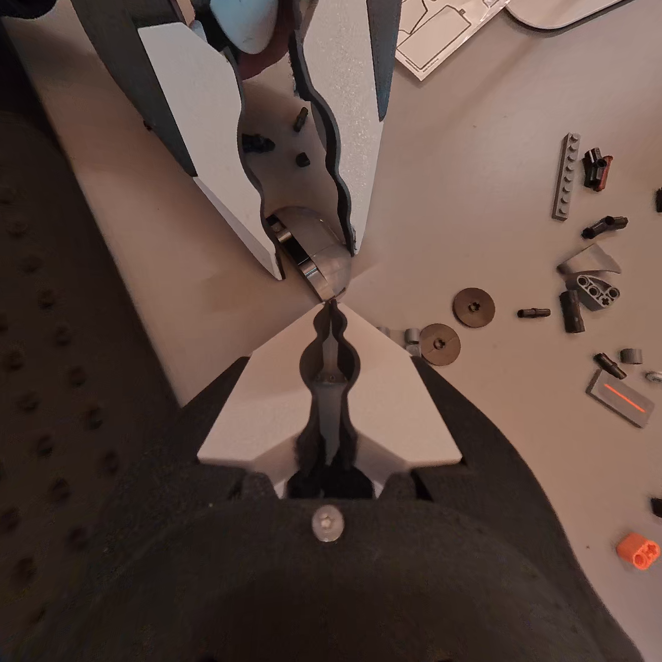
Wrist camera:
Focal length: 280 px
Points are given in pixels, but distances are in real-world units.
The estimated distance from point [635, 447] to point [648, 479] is 1.6 cm.
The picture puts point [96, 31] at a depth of 8.1 cm.
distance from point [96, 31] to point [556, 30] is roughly 29.8 cm
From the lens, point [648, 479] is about 14.6 cm away.
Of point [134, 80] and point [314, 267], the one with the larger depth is point [314, 267].
